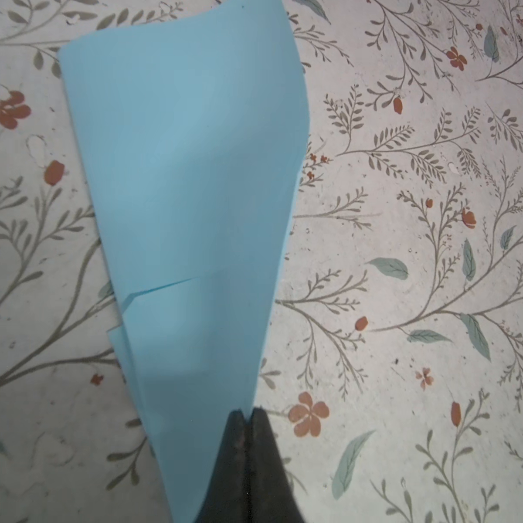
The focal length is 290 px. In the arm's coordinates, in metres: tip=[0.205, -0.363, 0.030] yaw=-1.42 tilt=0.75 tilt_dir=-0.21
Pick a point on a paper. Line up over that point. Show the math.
Paper: pixel (188, 93)
Where the gripper would land: (225, 410)
Offset right in the image ≈ -0.020 m
Offset up in the image ≈ 0.128 m
Image right, in the arm's axes = (cos(yaw), sin(yaw)) = (cos(-1.42), sin(-1.42)) = (0.150, -0.989)
Image up, in the arm's axes = (-sin(yaw), cos(yaw)) = (0.989, 0.150)
Move = offset right * image right + offset up * image up = -0.020 * (0.150, -0.989) + 0.128 * (0.989, 0.150) = (0.124, 0.039) m
Goal = tip + move = (0.205, -0.363) + (0.124, 0.039) = (0.329, -0.324) m
Distance to move = sqrt(0.124^2 + 0.039^2) = 0.130 m
Lined up to begin with (within 0.02 m)? 0.130 >= 0.02, so no
